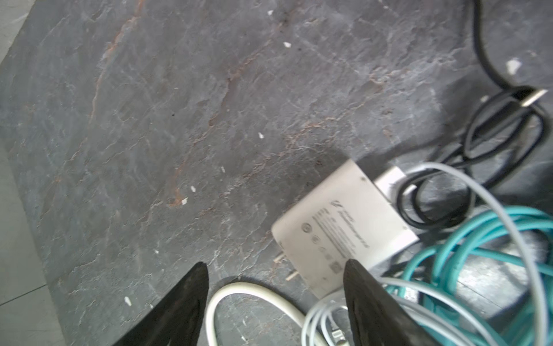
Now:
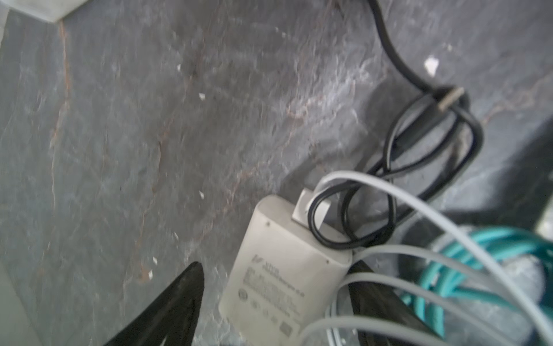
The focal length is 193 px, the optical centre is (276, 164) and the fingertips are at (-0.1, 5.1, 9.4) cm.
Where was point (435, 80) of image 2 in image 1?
[513, 79]
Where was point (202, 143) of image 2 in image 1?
[275, 88]
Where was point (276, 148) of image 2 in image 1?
[349, 107]
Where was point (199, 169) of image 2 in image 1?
[264, 112]
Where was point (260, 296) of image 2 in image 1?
[323, 234]
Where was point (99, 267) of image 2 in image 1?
[128, 186]
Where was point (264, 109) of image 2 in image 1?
[347, 70]
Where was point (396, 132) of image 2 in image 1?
[477, 123]
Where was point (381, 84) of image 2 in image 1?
[464, 72]
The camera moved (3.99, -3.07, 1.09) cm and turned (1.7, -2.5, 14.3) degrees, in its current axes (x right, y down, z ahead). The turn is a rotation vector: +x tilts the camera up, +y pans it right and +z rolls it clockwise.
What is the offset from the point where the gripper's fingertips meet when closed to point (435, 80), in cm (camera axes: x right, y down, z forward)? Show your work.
Same point in image 1: (513, 79)
Lens distortion: small
With the camera's turn undone = (513, 79) rotated by (-1.7, 2.5, -14.3) degrees = (501, 23)
Shift in x = 501 - 435 = 66 px
Pixels from centre = 501 - 276 = 225 px
Depth = (focal length * move right - pixels from centre * move ahead) / shift = (193 * 3.99 - 225 * 1.09) / 66 = (770.07 - 245.25) / 66 = 524.82 / 66 = 8.0 cm
Right of the camera ~ 6.5 cm
Down from the camera ~ -3.2 cm
From the fingertips = (right, down, depth) - fingertips = (6.5, -3.2, 8.0) - (-0.1, 5.1, 9.4) = (6.6, -8.3, -1.4) cm
If I closed now, would that point be between the fingertips? no
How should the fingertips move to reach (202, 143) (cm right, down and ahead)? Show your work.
Same point in image 1: (275, 88)
Lens distortion: small
With the camera's turn undone = (275, 88) rotated by (-1.7, 2.5, -14.3) degrees = (265, 96)
Shift in x = 265 - 202 = 63 px
Pixels from centre = 265 - 276 = -11 px
Depth = (focal length * move right - pixels from centre * move ahead) / shift = (193 * 3.99 - (-11) * 1.09) / 63 = (770.07 - (-11.99)) / 63 = 782.06 / 63 = 12.4 cm
Right of the camera ~ -4.8 cm
Down from the camera ~ -1.2 cm
From the fingertips = (right, down, depth) - fingertips = (-4.8, -1.2, 12.4) - (-0.1, 5.1, 9.4) = (-4.7, -6.3, 3.0) cm
If I closed now, would that point be between the fingertips? no
